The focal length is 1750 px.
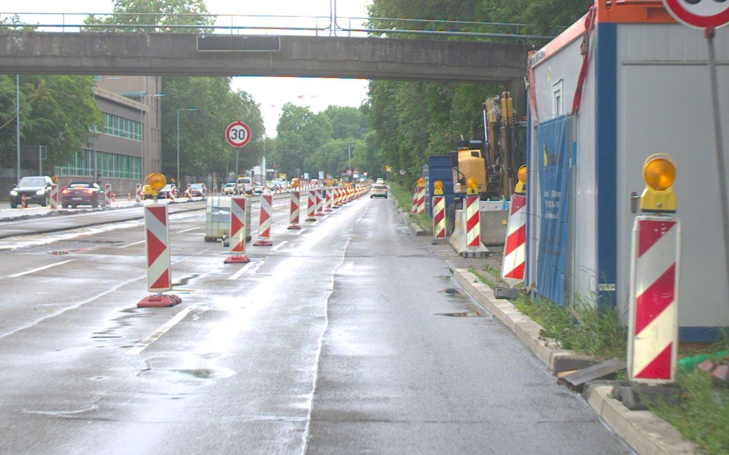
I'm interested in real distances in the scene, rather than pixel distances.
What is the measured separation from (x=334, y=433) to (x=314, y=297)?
1234cm

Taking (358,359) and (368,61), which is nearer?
(358,359)

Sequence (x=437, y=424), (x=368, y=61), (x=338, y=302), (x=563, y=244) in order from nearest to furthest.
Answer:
(x=437, y=424), (x=563, y=244), (x=338, y=302), (x=368, y=61)

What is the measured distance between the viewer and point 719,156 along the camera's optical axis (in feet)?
46.3

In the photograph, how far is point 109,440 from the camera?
1019 cm

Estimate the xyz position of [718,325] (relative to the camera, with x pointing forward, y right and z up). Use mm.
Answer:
(14244, 2877, -788)

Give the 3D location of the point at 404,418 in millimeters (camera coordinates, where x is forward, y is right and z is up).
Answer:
(11319, 255, -1228)

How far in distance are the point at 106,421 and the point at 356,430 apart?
5.23ft

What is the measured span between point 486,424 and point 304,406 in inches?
53.7

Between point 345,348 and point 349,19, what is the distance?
121 ft

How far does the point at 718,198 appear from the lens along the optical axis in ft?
46.7

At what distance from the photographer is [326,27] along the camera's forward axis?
5193 centimetres

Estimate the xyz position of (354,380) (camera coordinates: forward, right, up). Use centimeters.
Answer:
(1351, -8, -117)

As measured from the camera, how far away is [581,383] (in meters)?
13.2

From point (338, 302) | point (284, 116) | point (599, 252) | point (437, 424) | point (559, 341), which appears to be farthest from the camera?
point (284, 116)

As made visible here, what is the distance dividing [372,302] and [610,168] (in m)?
8.26

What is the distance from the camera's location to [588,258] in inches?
616

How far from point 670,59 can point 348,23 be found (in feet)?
136

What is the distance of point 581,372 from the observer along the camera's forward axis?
13757 mm

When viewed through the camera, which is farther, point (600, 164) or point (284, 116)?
point (284, 116)

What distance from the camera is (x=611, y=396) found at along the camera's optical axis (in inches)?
454

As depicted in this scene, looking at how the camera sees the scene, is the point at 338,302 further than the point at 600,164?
Yes

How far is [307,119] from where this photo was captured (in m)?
41.1
